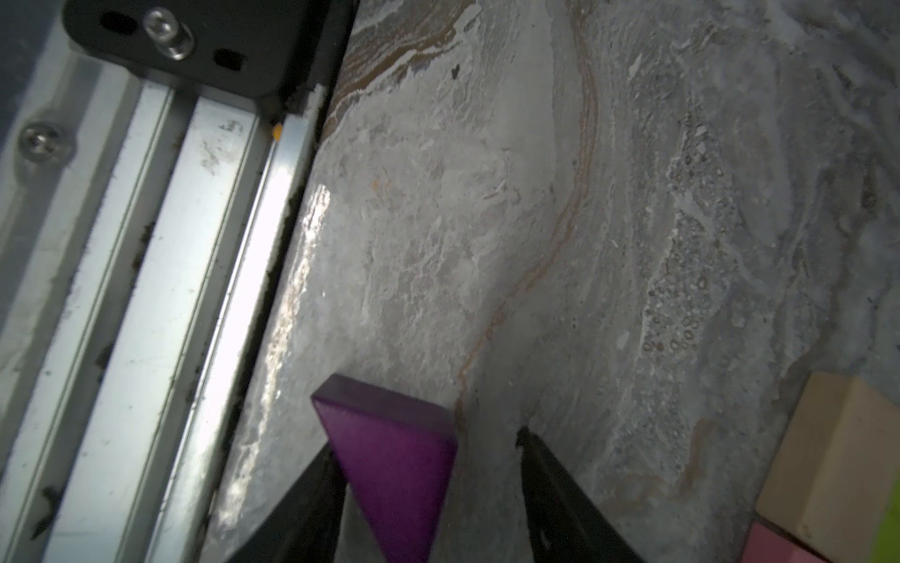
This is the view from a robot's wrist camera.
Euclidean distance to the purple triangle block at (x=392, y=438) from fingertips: 2.1cm
